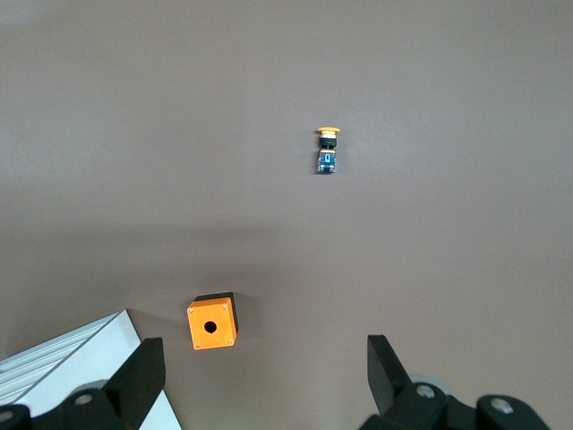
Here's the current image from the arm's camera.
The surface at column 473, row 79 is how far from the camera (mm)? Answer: Approx. 608 millimetres
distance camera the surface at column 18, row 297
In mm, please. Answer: Approx. 663 millimetres
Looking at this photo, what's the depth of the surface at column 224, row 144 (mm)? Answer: Approx. 627 millimetres
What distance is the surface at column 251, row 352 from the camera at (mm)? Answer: Approx. 673 millimetres
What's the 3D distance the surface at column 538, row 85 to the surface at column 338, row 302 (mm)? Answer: Approx. 529 millimetres
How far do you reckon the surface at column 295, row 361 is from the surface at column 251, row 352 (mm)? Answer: Approx. 87 millimetres
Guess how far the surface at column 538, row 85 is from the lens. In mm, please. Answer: Approx. 608 millimetres
